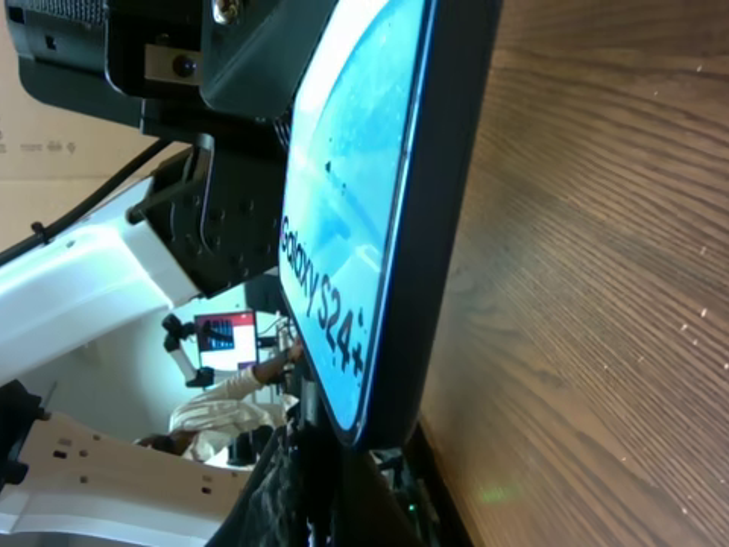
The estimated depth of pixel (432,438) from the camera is 17.7 in.
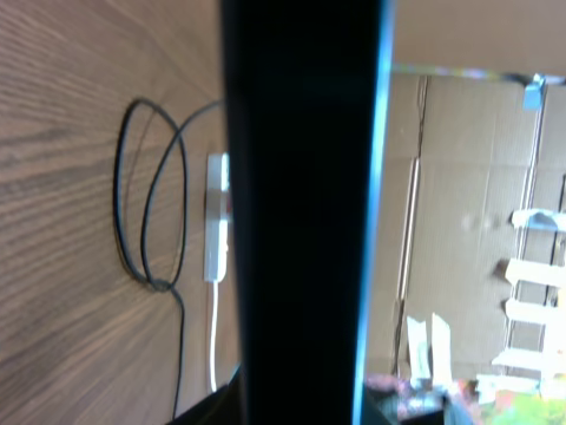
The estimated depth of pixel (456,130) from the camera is 37.4 in.
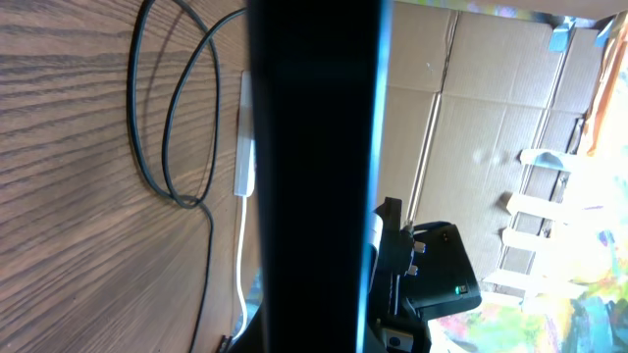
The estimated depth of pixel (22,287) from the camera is 6.1 in.
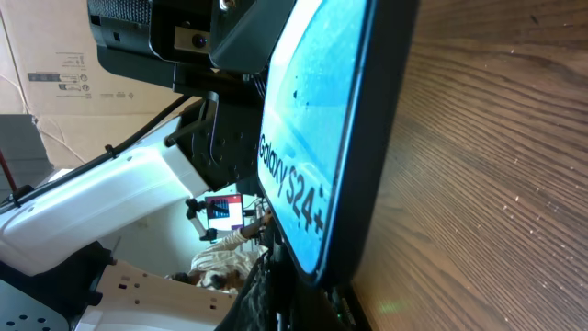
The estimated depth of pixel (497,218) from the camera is 7.5 in.
